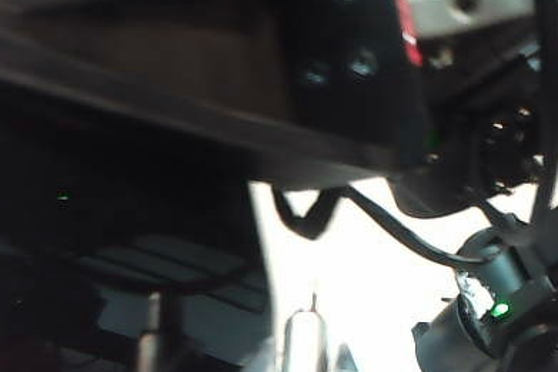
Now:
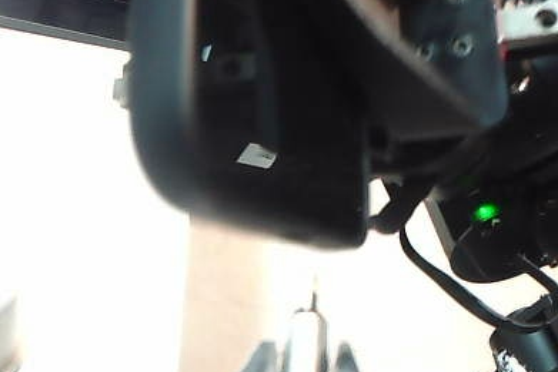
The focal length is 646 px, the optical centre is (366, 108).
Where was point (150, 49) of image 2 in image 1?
moved
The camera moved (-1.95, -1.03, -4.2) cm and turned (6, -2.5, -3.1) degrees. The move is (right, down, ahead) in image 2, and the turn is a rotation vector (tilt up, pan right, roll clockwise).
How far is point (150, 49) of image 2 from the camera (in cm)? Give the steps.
In image 1: it moved, so can't triangulate
Depth by eye ≈ 8.5 cm
